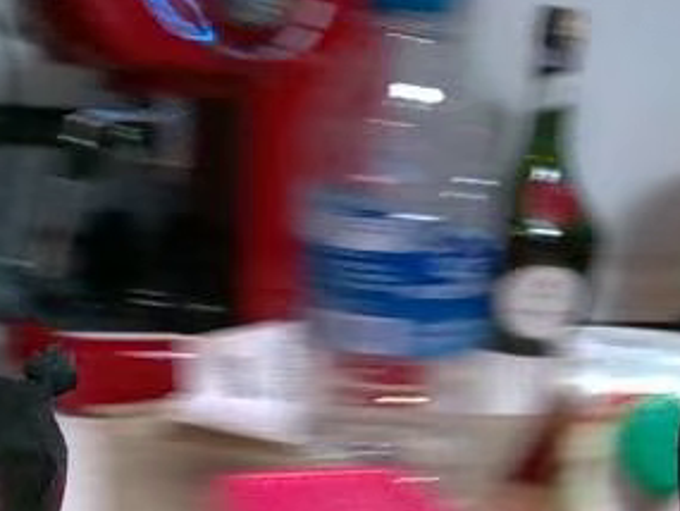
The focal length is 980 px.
<question>Compare point (227, 495) with the glossy red machine at pixel (165, 111): which one is closer to the camera?
a. the glossy red machine at pixel (165, 111) b. point (227, 495)</question>
<answer>b</answer>
<question>need distance point (134, 63) to the glossy red machine at pixel (165, 111)
a. 3.4 inches b. 2.0 inches</question>
<answer>b</answer>
<question>distance from camera to point (466, 290)?
a. 5.9 inches b. 23.8 inches c. 47.9 inches d. 11.8 inches</question>
<answer>d</answer>
<question>Estimate how far from the lens point (134, 63) is.
a. 34.9 inches b. 19.0 inches</question>
<answer>b</answer>
<question>quick q: point (227, 309) under 38 inches from the cam?
a. No b. Yes</question>
<answer>b</answer>
<question>what depth is point (25, 278) at
a. 95.8 inches b. 20.6 inches c. 44.4 inches</question>
<answer>b</answer>
<question>Please tell me the depth of point (103, 70) as seen from the camera.
a. 36.8 inches b. 19.7 inches</question>
<answer>b</answer>
